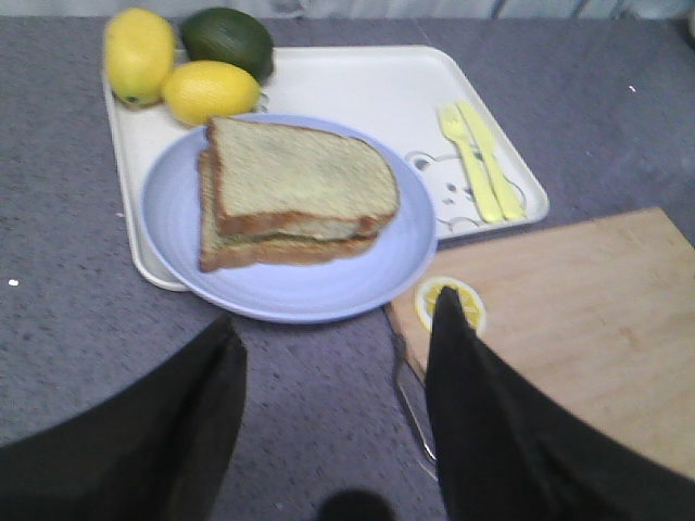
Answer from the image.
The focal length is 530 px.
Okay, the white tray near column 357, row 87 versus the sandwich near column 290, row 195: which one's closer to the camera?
The sandwich.
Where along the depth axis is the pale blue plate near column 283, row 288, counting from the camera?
37.7 centimetres.
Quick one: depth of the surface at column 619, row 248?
49.6 centimetres.
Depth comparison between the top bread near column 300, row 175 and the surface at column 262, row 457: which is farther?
The top bread near column 300, row 175.
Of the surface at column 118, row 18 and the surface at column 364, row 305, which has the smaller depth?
The surface at column 364, row 305.
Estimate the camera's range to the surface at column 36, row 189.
40.8 centimetres.
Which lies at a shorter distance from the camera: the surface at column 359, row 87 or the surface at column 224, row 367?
The surface at column 224, row 367.
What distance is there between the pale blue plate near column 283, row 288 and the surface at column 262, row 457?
11.0 centimetres.
